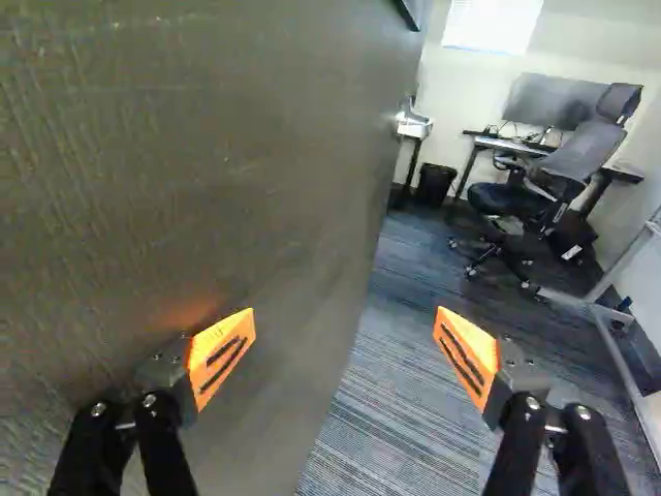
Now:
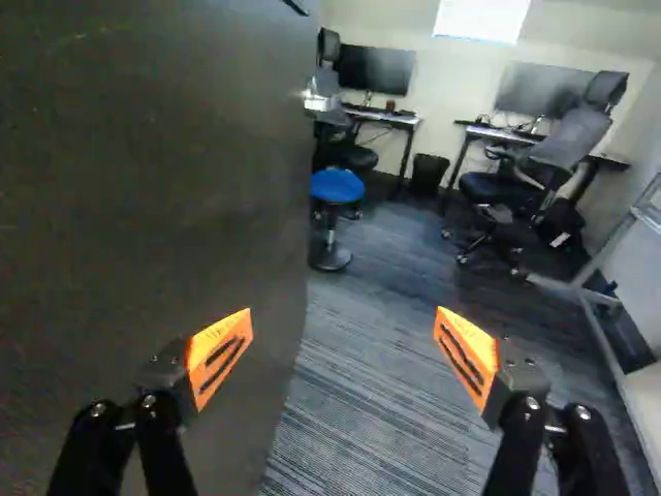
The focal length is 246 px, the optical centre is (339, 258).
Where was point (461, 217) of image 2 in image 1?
[469, 228]
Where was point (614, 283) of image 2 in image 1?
[628, 299]
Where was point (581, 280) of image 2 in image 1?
[595, 296]
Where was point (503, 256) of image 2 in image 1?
[513, 269]
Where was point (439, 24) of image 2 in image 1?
[447, 35]
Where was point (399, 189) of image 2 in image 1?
[404, 198]
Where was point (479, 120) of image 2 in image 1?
[487, 130]
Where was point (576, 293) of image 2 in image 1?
[590, 309]
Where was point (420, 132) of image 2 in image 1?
[427, 142]
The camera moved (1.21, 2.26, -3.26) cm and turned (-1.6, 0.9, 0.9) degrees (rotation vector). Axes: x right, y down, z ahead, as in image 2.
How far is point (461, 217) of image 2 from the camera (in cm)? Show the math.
In image 1: (469, 228)
Lens distortion: small
Corrected for the turn = (469, 228) rotated by (1.6, -0.9, -0.9) degrees = (464, 219)
Disparity in x = 464 - 461 = 3 px, too small to triangulate
Estimated depth ≈ 244.5 cm
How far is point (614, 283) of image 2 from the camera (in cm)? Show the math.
In image 1: (628, 299)
Lens distortion: too large to triangulate
Estimated depth ≈ 159.8 cm
